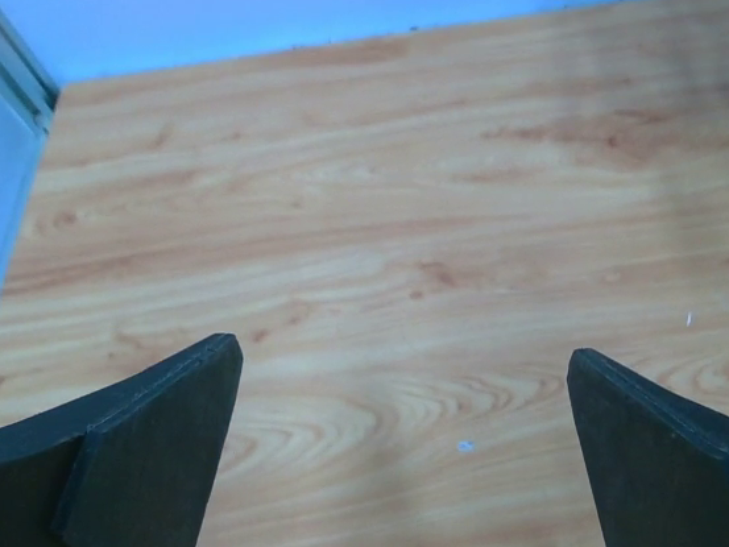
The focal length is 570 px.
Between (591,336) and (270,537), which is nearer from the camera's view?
(270,537)

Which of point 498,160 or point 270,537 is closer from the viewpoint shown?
point 270,537

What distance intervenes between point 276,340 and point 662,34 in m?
0.38

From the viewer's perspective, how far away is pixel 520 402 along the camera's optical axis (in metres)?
0.30

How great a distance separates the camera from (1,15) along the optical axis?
478 millimetres

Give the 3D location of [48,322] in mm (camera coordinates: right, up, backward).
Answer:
(-200, -31, -373)

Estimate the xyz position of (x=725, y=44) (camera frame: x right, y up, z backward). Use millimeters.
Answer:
(279, 177, -419)

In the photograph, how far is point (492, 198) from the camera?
37.3cm

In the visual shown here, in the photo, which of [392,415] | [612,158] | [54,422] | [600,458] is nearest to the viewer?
[54,422]

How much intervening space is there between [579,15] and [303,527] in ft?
1.43

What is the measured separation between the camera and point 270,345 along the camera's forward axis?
1.112ft

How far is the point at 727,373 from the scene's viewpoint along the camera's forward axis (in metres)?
0.29

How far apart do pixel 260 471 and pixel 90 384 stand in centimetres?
12.1

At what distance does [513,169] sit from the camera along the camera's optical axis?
383 mm

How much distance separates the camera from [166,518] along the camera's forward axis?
0.11 meters

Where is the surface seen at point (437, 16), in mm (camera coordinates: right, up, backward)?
(64, 223, -494)

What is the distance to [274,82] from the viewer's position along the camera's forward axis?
1.535 feet

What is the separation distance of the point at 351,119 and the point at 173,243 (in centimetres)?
15.7

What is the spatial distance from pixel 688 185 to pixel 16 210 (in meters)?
0.49

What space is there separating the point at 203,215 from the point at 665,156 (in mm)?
317

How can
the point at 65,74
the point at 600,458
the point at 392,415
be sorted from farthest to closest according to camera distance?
the point at 65,74 > the point at 392,415 > the point at 600,458

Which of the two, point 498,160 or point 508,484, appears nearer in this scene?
point 508,484

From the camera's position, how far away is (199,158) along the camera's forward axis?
0.43 metres
